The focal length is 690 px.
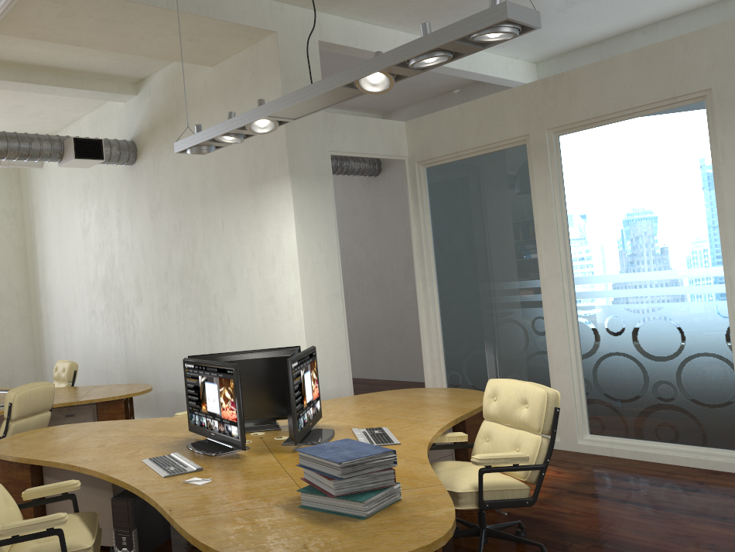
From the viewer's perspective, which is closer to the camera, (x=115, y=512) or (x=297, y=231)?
(x=115, y=512)

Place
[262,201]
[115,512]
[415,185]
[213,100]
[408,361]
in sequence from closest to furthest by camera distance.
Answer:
[115,512] < [262,201] < [213,100] < [415,185] < [408,361]

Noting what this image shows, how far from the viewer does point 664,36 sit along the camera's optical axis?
893 cm

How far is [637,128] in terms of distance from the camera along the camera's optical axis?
6330mm

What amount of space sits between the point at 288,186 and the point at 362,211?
5.71 m

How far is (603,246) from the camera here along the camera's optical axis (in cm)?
657

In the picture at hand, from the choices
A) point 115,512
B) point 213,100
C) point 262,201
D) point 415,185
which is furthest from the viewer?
point 415,185

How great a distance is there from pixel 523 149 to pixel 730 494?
10.9 feet

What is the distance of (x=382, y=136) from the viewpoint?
7.49 m

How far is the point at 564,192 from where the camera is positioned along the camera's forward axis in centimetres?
676

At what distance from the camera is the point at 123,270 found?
8723mm

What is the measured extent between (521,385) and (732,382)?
7.95ft

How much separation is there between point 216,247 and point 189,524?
15.6 ft

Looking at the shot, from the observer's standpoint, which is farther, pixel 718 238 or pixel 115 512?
pixel 718 238

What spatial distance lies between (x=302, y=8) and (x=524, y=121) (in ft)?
7.83

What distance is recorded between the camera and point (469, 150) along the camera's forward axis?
732 centimetres

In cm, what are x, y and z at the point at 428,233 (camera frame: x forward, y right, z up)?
(773, 63, 46)

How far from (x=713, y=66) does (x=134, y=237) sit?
6.22 m

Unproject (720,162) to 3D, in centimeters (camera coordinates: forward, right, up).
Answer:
(589, 262, 86)

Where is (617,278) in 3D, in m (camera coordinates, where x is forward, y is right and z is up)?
(6.51, 2.10, -0.02)

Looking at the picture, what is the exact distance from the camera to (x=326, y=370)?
21.7 ft

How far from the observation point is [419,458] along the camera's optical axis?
3811mm
